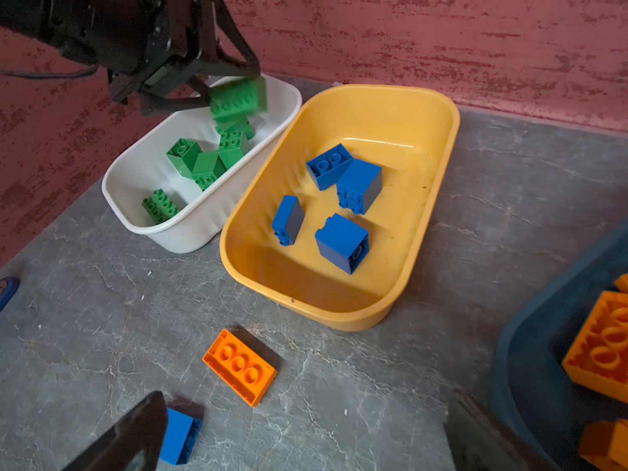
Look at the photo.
the way the blue brick at 180,435 has to move sideways to be horizontally centred in the shot: right.
To be horizontally centred in the photo, the heaped green bricks at 203,162 would need to move right.
Distance to the camera of the blue brick at 180,435, compared with the heaped green bricks at 203,162: closer.
Which way the teal tub at 547,335 moves to reach the blue brick at 180,435, left or right in the image: left.
